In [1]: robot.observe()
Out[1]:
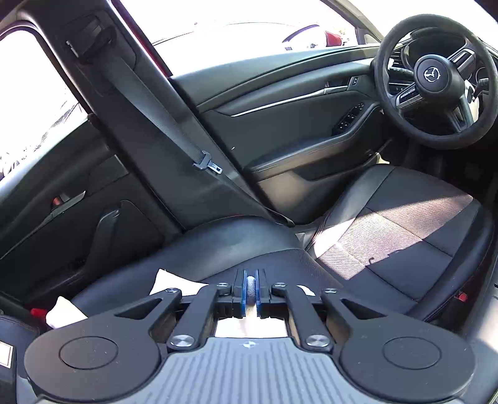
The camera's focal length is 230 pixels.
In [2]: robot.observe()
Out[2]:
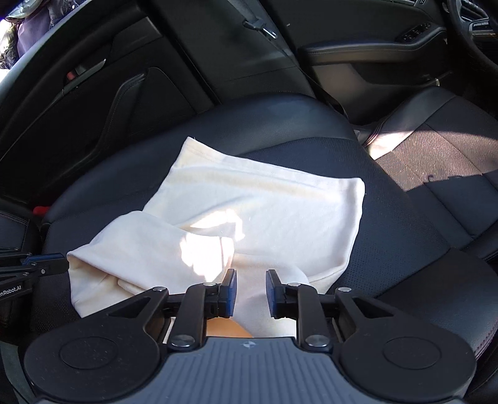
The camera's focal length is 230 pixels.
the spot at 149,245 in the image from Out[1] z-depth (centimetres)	58
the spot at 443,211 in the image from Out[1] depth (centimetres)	47
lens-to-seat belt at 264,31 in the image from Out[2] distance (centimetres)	30
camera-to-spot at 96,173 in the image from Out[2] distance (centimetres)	33
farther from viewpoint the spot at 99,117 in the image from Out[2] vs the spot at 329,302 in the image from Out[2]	spot at 99,117 in the image from Out[2]
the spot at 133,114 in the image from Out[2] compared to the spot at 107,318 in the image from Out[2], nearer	spot at 107,318 in the image from Out[2]
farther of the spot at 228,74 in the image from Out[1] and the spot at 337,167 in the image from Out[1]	spot at 337,167 in the image from Out[1]
